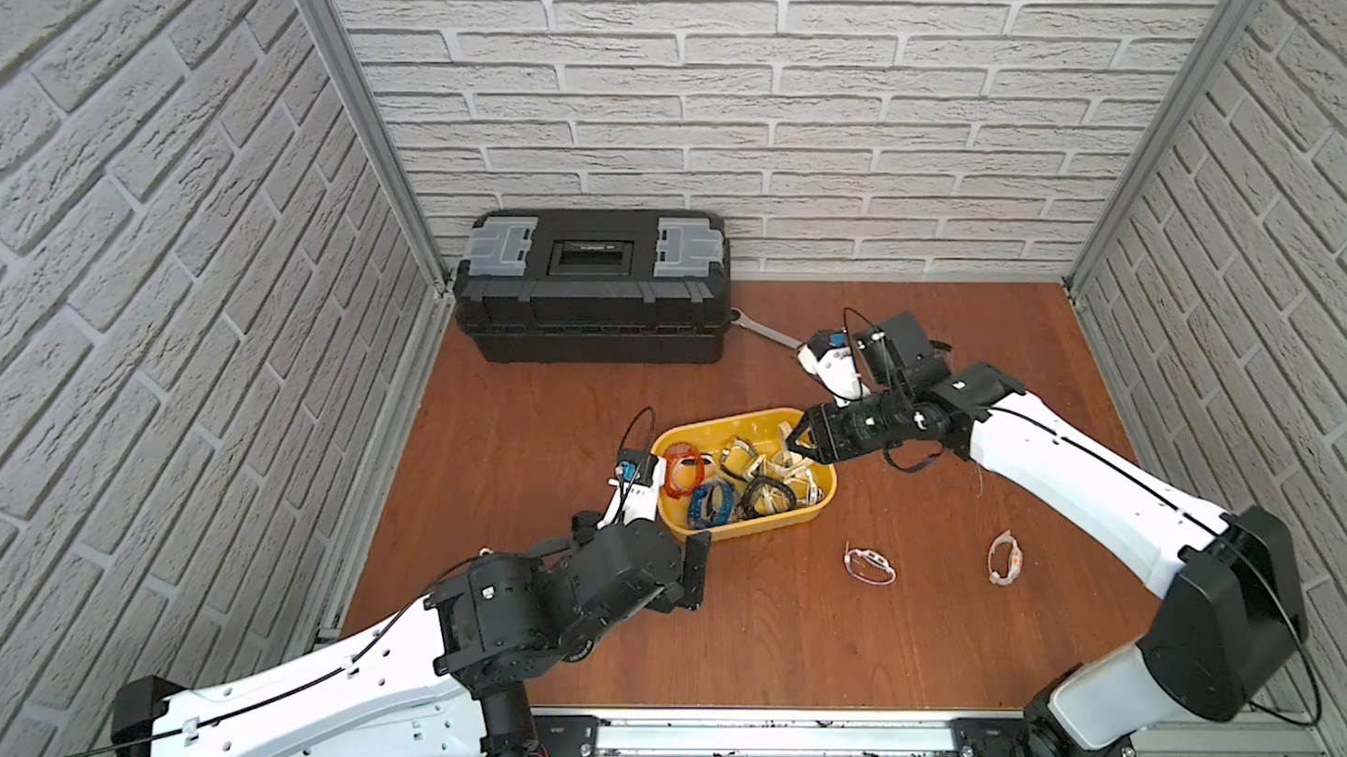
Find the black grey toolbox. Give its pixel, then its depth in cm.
(606, 285), 97.8 cm
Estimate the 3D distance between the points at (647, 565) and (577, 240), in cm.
63.6
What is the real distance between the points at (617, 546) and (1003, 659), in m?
0.589
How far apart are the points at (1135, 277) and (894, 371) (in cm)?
70.6
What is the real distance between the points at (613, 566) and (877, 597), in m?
0.504
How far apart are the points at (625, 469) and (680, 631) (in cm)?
35.6
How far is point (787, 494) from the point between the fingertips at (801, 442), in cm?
10.9
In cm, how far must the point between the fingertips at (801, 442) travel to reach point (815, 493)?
12.4
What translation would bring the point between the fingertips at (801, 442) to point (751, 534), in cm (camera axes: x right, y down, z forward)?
-5.8, 14.0, 9.7
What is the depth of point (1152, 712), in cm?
54.0
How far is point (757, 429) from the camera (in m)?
0.983
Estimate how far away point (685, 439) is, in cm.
96.0
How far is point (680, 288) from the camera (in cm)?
98.1
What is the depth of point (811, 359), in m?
0.772
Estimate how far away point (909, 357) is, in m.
0.649
